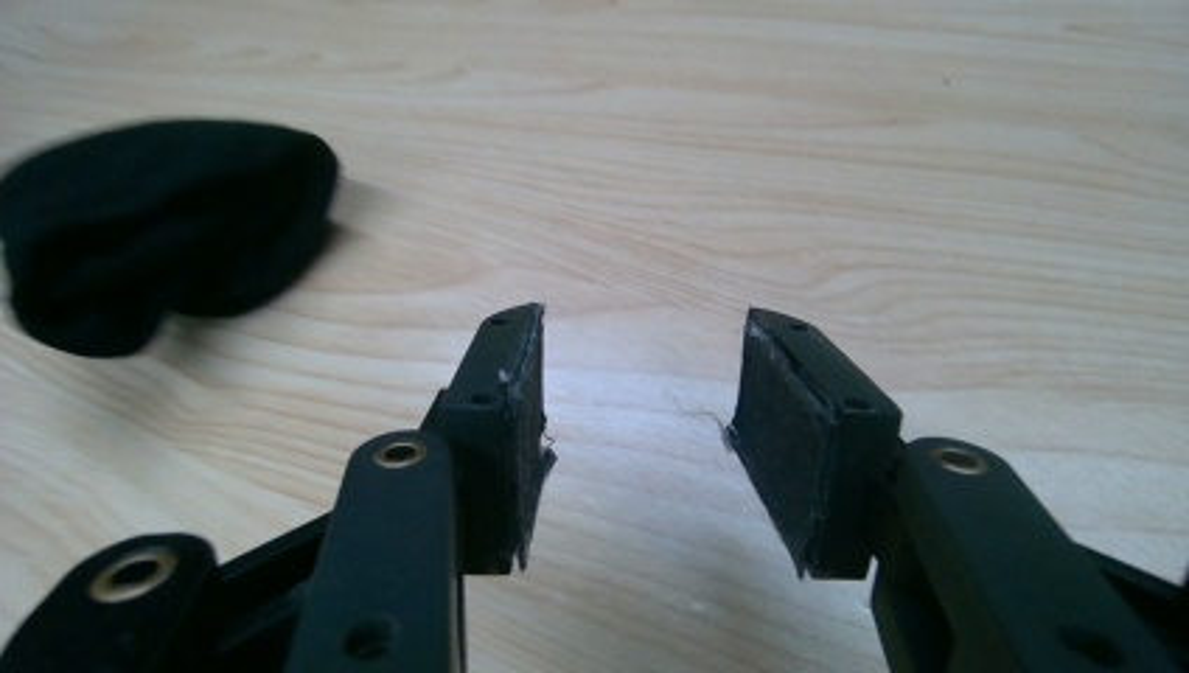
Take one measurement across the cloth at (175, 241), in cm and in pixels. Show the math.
Real span ≈ 6.0 cm
Opposite edges: (155, 121), (187, 312)
Span in the image = √((187 − 155)² + (312 − 121)²) = 194 px
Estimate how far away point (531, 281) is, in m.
0.181
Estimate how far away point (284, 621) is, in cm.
6.2
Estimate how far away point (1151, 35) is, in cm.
20.4
